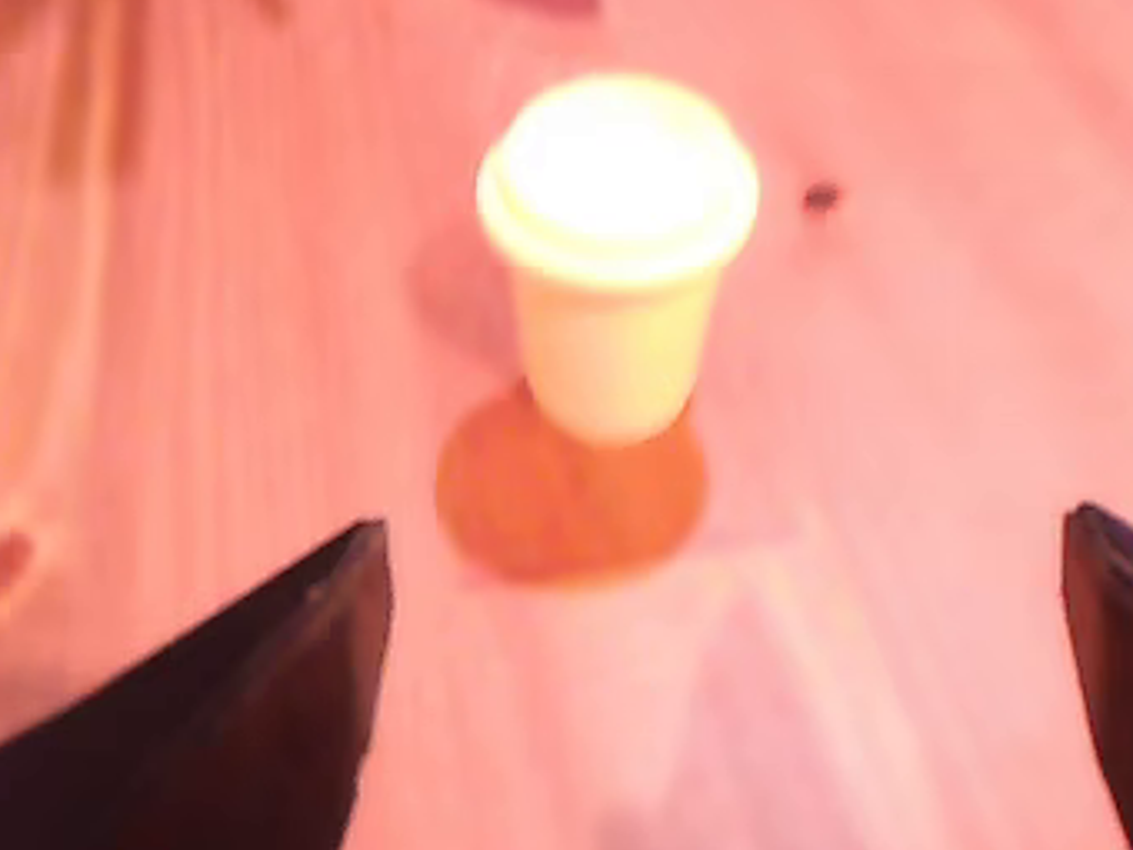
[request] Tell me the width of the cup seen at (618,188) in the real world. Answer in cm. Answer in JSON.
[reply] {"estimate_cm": 3.2}
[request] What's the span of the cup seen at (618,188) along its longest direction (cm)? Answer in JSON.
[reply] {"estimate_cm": 4.9}
